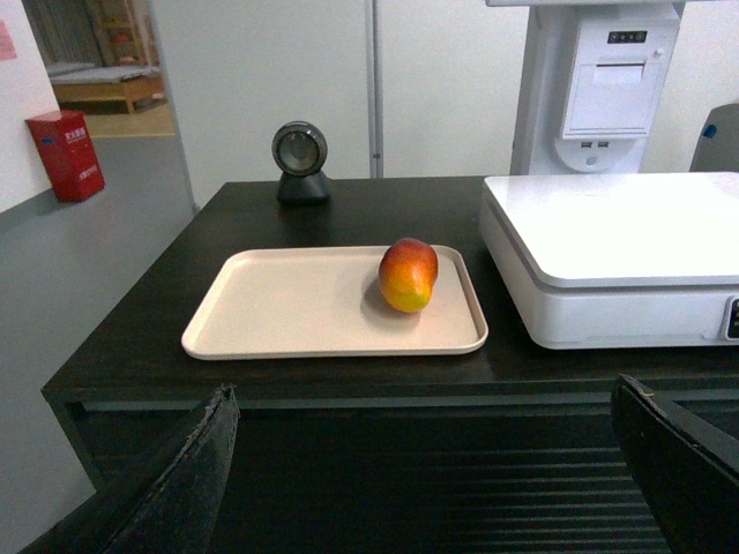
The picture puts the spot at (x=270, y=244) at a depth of 668mm.
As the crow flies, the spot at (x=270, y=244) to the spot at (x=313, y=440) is 324mm.
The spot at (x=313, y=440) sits 437mm from the camera.
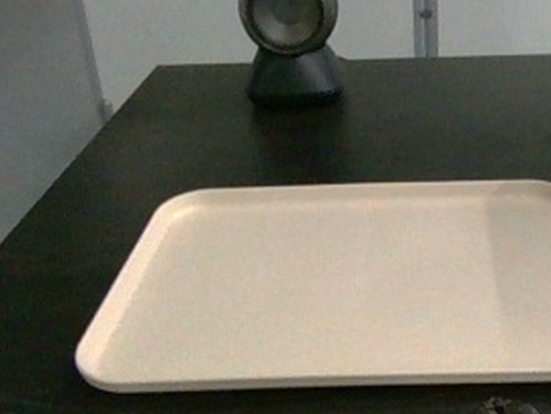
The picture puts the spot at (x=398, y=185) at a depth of 610mm.
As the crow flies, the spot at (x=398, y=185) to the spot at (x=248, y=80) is 315mm.
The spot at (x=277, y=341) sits 479mm from the camera.
